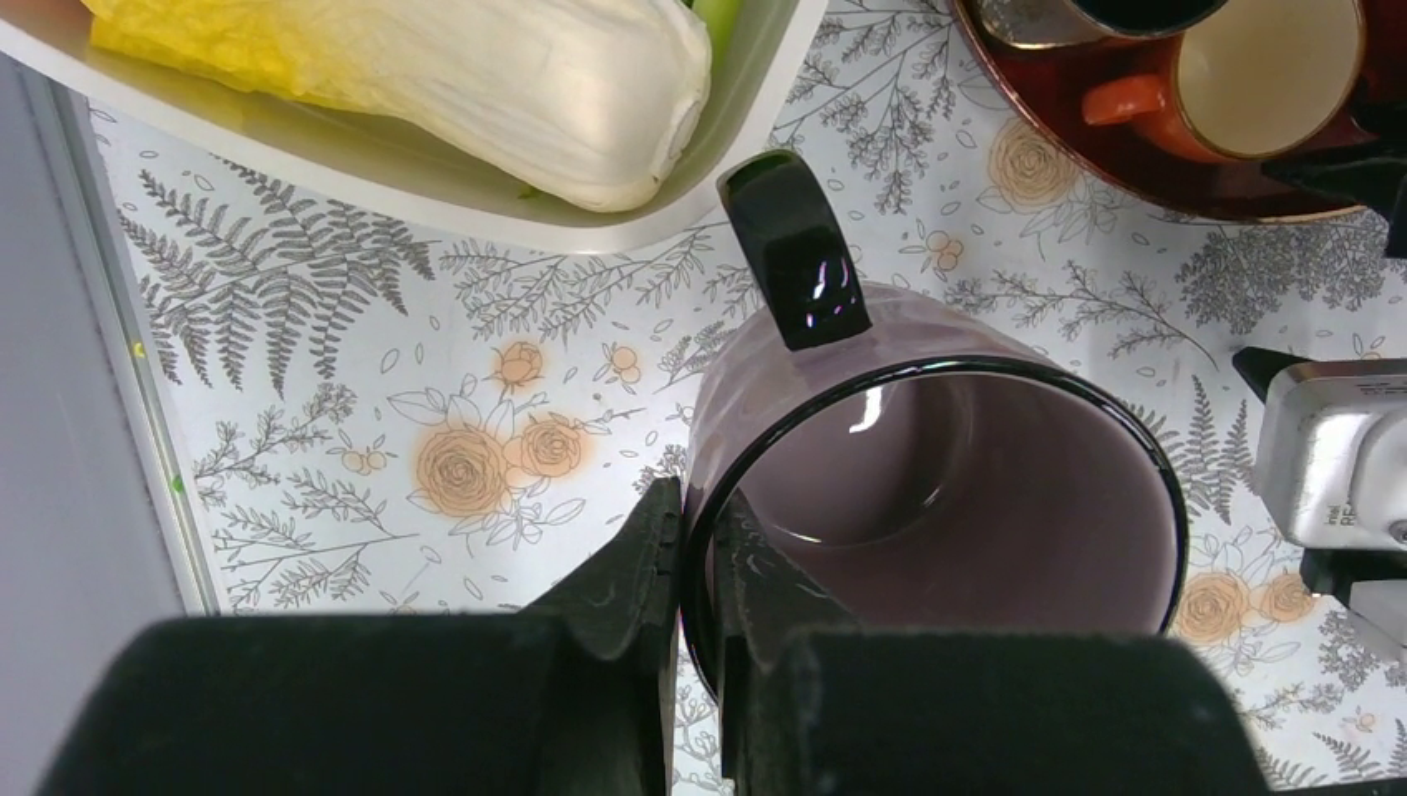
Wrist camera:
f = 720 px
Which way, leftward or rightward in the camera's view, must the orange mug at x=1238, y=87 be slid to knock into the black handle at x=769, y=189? Leftward
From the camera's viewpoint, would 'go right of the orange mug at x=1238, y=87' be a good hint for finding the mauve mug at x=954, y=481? No
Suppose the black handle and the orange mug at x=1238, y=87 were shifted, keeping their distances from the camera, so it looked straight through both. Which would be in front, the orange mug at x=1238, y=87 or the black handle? The black handle
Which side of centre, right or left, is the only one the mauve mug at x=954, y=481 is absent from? Left
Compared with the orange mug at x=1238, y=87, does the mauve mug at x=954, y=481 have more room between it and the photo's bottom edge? No
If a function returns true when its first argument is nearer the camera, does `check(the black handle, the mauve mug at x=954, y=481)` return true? Yes
